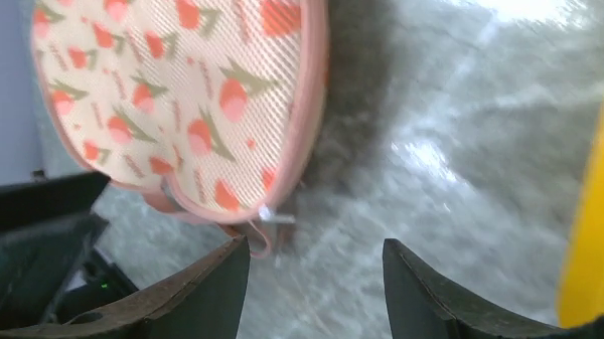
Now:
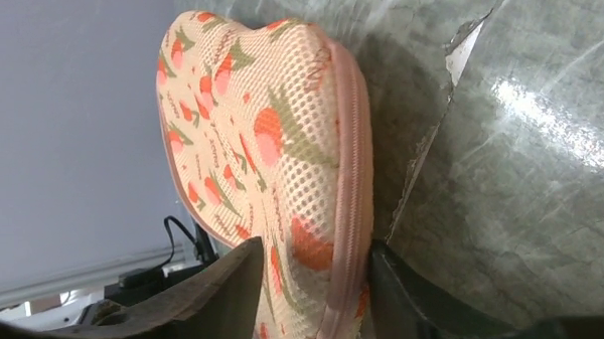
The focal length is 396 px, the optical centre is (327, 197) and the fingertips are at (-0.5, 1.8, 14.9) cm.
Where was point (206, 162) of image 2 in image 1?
[109, 101]
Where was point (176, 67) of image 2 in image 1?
[65, 6]
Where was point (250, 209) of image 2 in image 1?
[174, 109]
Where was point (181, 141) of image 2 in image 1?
[71, 98]
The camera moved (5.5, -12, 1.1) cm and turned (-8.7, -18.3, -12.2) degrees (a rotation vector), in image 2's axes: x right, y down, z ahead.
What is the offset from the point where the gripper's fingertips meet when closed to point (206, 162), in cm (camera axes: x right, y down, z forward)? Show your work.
Same point in image 1: (109, 101)
Lens distortion: small
Without the rotation = (109, 101) rotated by (8.7, 18.3, 12.2) degrees = (275, 19)
Shift in y = 19 - 162 = -143 px
Pixels from centre = 19 - 197 = -178 px
Depth = (focal length * move down - pixels from centre * move ahead) / shift = (396 * (-12) - (-178) * 1.1) / (-143) = (-4752 - (-195.8)) / (-143) = -4556.2 / (-143) = 31.9 cm
Right of the camera = (x - centre x) * depth / focal length = (206 - 327) * 31.9 / 396 = -9.7 cm
Down from the camera = (y - centre y) * depth / focal length = (162 - 197) * 31.9 / 396 = -2.8 cm
Offset = (right, down, depth) - fingertips = (-9.7, -2.8, 31.9) - (-0.5, 1.8, 14.9) = (-9.2, -4.6, 17.0) cm
Between the fingers? no
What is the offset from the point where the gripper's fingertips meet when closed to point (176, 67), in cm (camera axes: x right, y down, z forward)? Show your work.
Same point in image 1: (65, 6)
Lens distortion: small
Without the rotation = (65, 6) rotated by (8.7, 18.3, 12.2) degrees = (252, -80)
Shift in y = -80 - 67 = -147 px
Pixels from centre = -80 - 197 = -277 px
Depth = (focal length * move down - pixels from centre * move ahead) / shift = (396 * (-12) - (-277) * 1.1) / (-147) = (-4752 - (-304.7)) / (-147) = -4447.3 / (-147) = 30.3 cm
Right of the camera = (x - centre x) * depth / focal length = (176 - 327) * 30.3 / 396 = -11.6 cm
Down from the camera = (y - centre y) * depth / focal length = (67 - 197) * 30.3 / 396 = -9.9 cm
Offset = (right, down, depth) - fingertips = (-11.6, -9.9, 30.3) - (-0.5, 1.8, 14.9) = (-11.1, -11.7, 15.4) cm
Between the fingers? no
